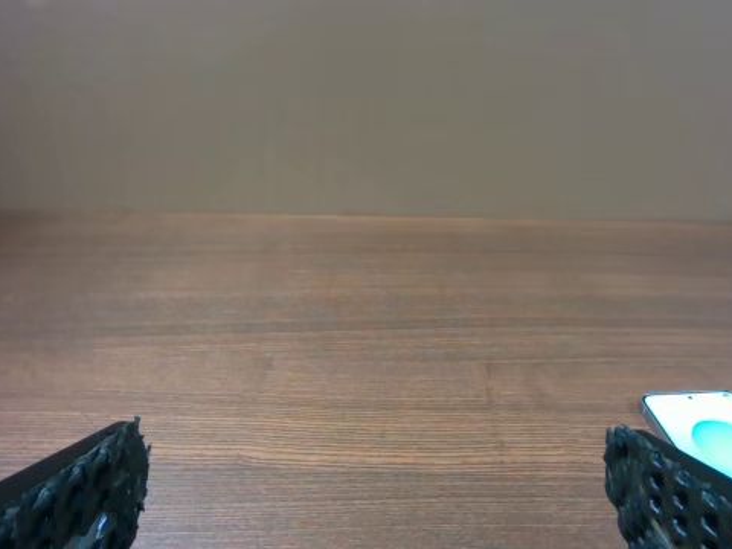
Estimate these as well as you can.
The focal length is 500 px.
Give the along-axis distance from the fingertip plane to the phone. 17.7cm
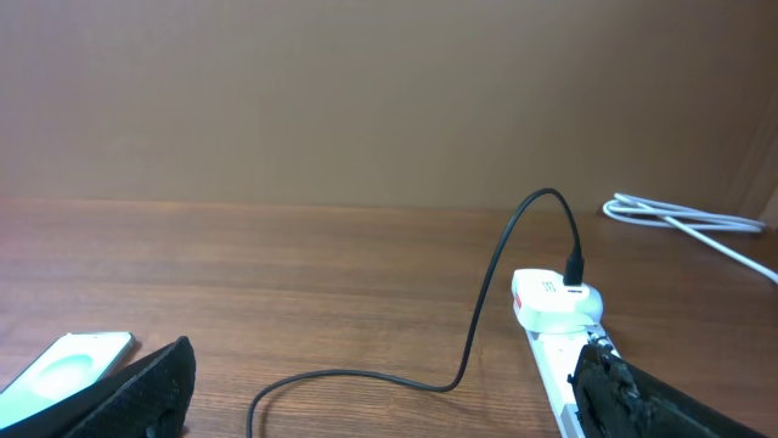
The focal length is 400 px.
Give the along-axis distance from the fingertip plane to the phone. 17.9cm
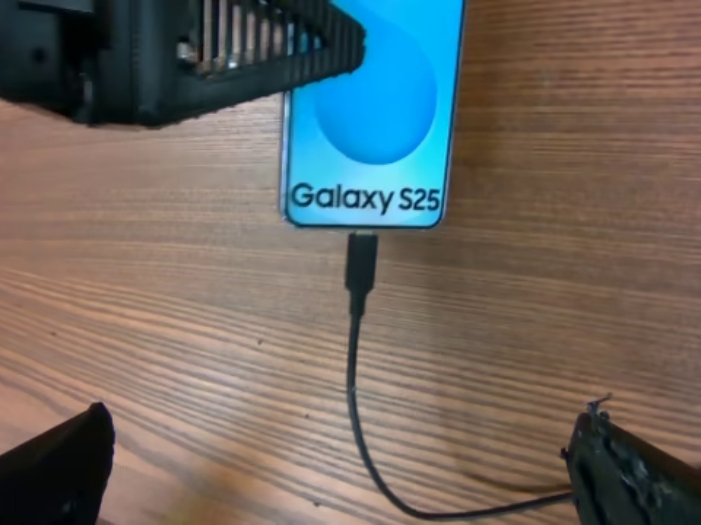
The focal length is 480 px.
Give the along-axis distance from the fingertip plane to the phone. 10.6cm
